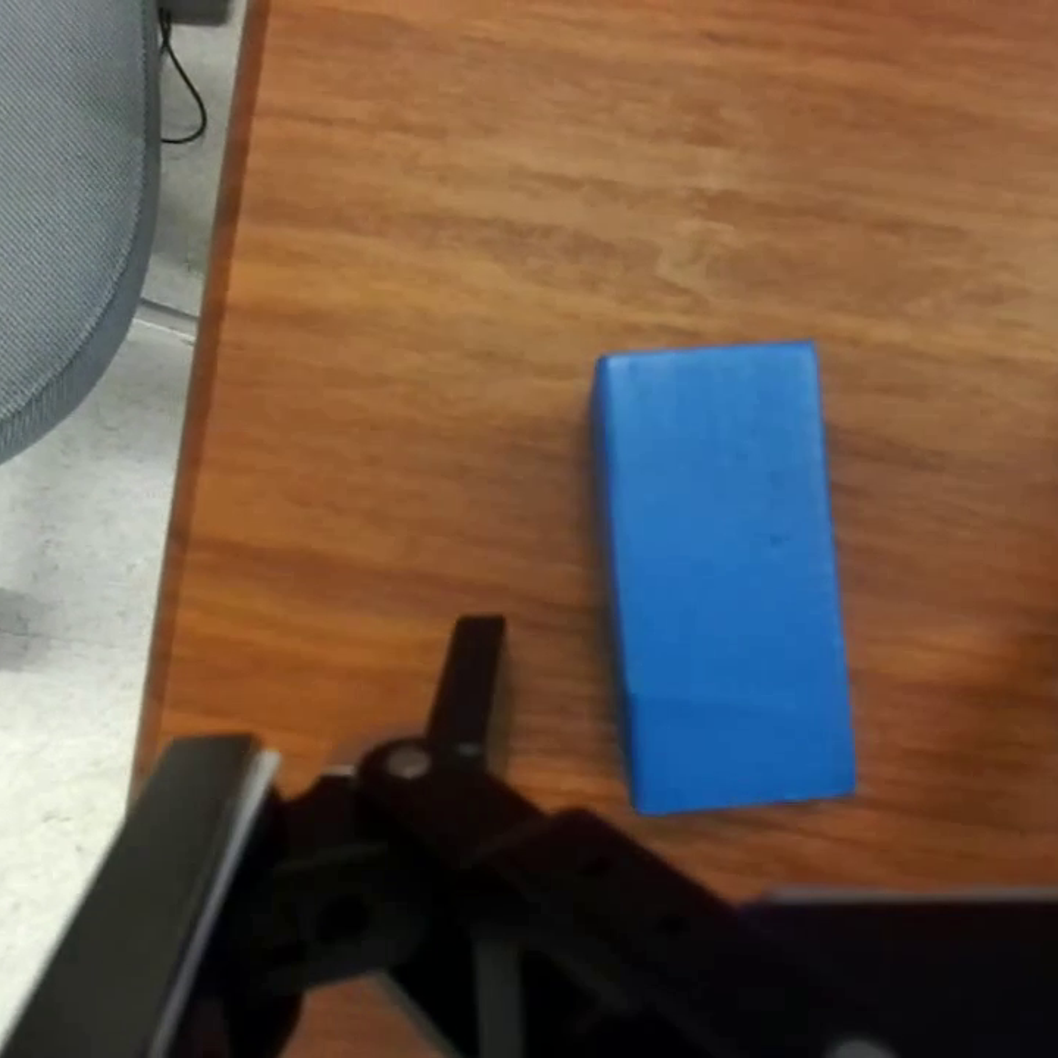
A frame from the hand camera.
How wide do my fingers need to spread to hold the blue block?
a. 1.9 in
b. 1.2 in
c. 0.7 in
b
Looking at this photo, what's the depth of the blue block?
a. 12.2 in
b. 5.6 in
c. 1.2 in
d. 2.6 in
b
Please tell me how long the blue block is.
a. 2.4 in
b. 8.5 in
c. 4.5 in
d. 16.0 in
a
